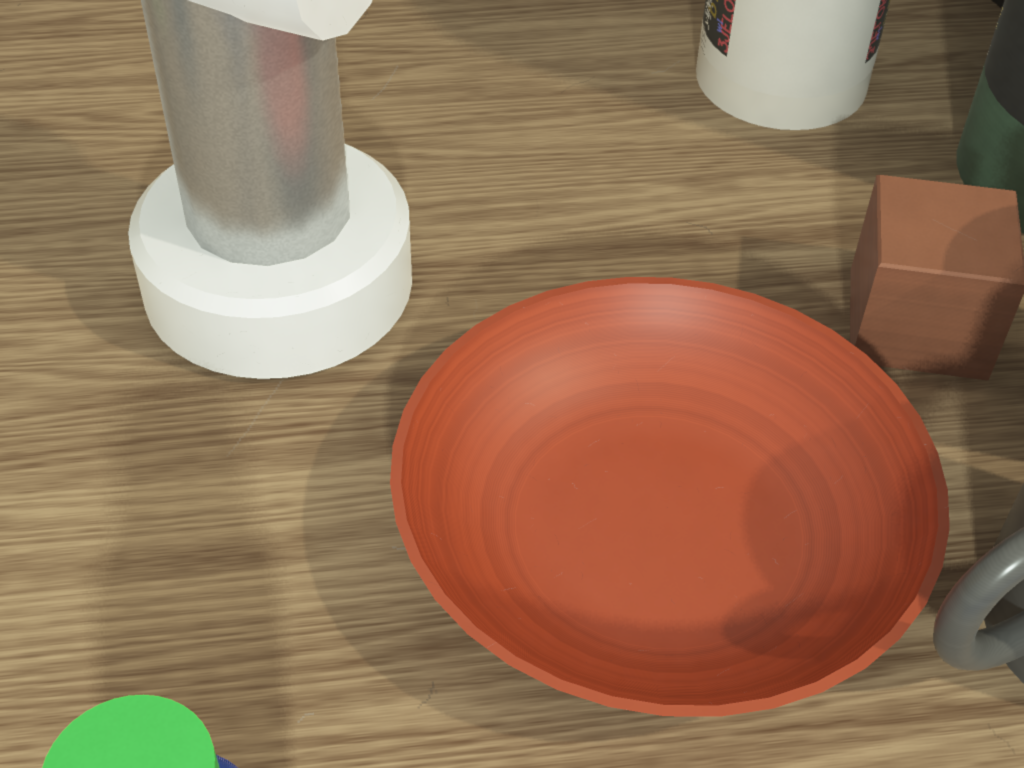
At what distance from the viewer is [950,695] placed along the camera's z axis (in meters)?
0.372

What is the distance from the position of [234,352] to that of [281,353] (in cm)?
1.5

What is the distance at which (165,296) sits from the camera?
0.426 meters

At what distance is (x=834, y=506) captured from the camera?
1.323ft

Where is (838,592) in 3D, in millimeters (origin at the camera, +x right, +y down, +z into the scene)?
(90, 57, 381)

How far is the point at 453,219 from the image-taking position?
49.7 centimetres

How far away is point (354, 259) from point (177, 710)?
206 mm

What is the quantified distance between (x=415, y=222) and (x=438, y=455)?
0.125 m

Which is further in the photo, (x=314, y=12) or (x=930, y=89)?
(x=930, y=89)

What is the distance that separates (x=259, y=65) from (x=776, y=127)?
0.234 m

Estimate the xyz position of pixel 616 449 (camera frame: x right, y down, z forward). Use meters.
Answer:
(0.032, 0.020, 0.422)

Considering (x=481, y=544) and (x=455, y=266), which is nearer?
(x=481, y=544)

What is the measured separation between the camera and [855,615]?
0.369 metres

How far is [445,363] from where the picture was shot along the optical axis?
1.339 ft

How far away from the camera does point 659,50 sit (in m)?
0.570

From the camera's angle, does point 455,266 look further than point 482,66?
No

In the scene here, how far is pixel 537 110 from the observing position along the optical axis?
1.777ft

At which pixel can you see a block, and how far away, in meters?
(936,276), 0.420 meters
